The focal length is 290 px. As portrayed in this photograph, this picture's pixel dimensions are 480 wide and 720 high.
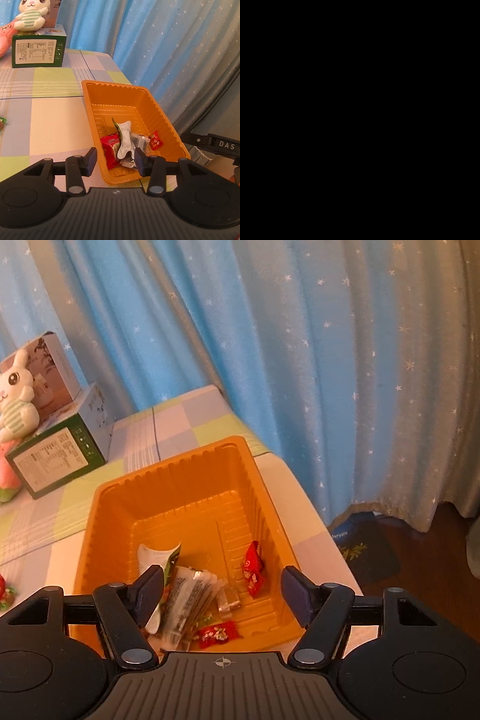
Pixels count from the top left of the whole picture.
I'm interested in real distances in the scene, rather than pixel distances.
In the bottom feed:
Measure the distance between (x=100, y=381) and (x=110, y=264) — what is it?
0.35 meters

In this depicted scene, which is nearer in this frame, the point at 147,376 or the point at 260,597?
the point at 260,597

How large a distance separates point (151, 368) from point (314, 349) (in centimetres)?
47.2

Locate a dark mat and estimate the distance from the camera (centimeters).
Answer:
(369, 547), 112.5 centimeters

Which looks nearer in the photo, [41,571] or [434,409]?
[41,571]

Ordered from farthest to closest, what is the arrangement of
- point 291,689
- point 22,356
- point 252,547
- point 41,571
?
point 22,356, point 41,571, point 252,547, point 291,689

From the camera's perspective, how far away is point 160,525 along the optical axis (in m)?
0.39

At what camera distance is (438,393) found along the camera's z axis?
74.5 centimetres

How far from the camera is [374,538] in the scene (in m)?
1.15

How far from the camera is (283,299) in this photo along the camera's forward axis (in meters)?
0.64

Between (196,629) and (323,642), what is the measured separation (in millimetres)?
214

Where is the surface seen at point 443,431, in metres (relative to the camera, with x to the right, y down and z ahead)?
(0.672, -0.171, 0.795)

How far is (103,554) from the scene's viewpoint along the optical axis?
0.31m

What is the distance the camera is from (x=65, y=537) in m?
0.42

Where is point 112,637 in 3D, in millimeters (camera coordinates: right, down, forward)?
(-31, 38, 60)

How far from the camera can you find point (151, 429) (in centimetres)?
64.0

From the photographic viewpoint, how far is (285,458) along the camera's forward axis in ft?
3.38

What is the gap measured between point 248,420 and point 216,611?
0.73m
